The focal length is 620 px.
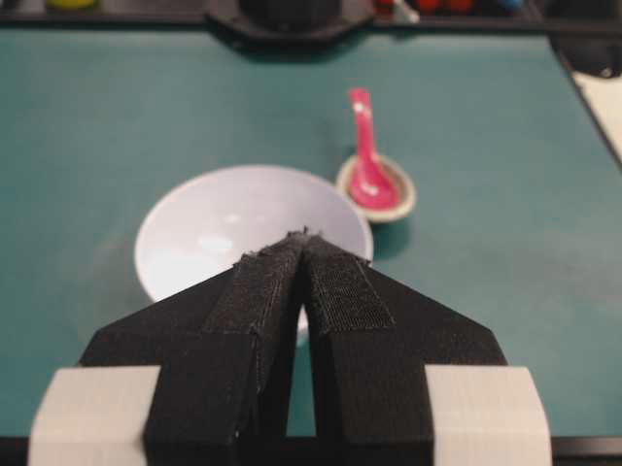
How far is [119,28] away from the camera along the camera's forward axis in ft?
2.109

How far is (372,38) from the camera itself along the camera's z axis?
0.637 meters

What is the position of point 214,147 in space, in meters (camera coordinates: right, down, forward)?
(-0.070, -0.067, 0.506)

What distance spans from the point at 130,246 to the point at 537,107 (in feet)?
1.230

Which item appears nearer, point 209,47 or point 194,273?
point 194,273

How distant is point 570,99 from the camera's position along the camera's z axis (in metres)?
0.565

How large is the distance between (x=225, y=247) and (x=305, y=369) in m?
0.106

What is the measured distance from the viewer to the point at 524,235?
0.441m

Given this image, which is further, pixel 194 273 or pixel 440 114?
pixel 440 114

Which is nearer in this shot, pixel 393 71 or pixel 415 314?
pixel 415 314

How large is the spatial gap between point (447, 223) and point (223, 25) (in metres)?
0.330

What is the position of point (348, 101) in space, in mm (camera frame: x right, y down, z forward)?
(44, -115, 557)

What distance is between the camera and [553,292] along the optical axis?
404 millimetres

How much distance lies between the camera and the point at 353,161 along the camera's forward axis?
469mm

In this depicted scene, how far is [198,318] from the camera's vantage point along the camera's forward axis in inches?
3.56

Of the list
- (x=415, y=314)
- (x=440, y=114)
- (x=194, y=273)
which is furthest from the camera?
(x=440, y=114)

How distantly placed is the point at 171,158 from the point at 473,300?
257mm

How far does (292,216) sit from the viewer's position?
0.414m

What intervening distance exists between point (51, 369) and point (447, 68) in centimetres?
44.4

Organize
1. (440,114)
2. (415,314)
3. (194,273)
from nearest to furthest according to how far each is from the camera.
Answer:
(415,314) → (194,273) → (440,114)

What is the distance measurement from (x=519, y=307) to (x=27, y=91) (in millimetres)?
457

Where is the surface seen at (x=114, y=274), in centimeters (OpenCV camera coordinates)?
(-12.3, 3.0, 40.9)

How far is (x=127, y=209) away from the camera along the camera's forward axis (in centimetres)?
45.3
